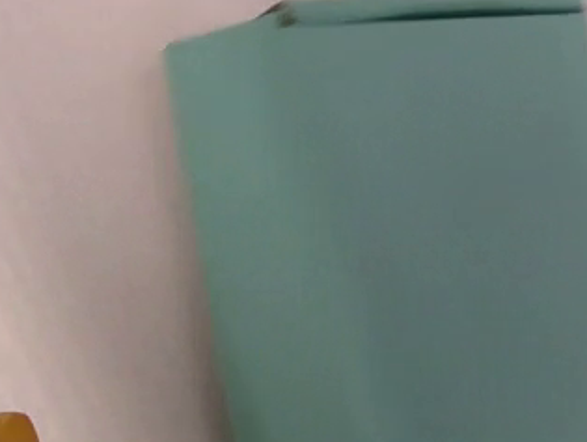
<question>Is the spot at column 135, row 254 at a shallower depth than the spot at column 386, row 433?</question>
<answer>No.</answer>
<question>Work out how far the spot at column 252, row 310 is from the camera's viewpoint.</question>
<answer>Looks like 18.6 cm.</answer>
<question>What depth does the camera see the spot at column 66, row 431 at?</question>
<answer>Approximately 19.1 cm.</answer>
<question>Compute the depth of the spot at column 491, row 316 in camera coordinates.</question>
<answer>Around 18.2 cm.</answer>
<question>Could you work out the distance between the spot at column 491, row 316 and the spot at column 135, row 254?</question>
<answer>roughly 9.3 cm</answer>
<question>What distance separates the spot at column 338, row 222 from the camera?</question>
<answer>About 16.6 cm.</answer>
